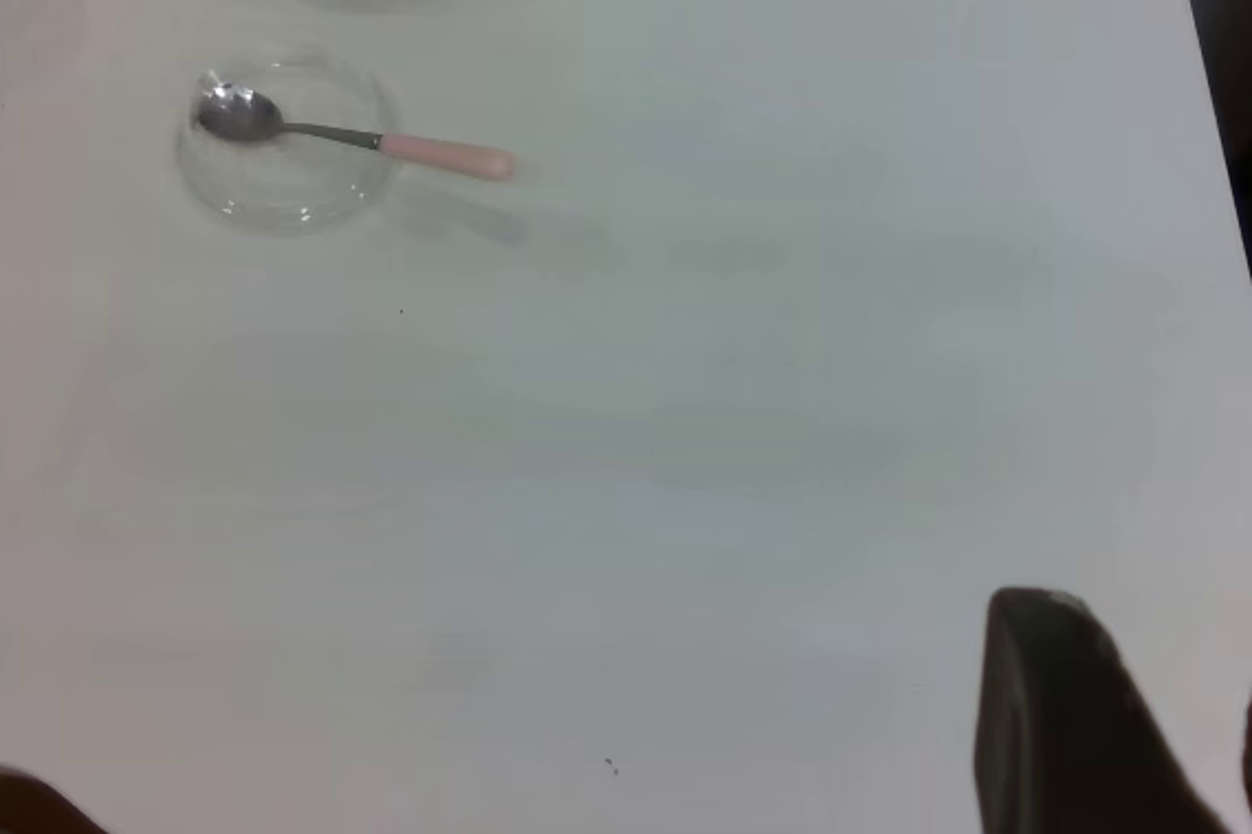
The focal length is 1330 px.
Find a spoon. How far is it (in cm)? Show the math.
Position in the image: (236, 113)
Endpoints: (195, 104), (505, 180)
Size in the image = √((505 − 195)² + (180 − 104)²) = 319 px
Actual size ≈ 13.2 cm
Distance from the camera = focal length × actual size ÷ size in the image = 1330 × 13.2 ÷ 319 = 55.0 cm
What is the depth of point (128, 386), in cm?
50.1
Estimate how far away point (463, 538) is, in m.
0.479
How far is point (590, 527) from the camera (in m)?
0.484
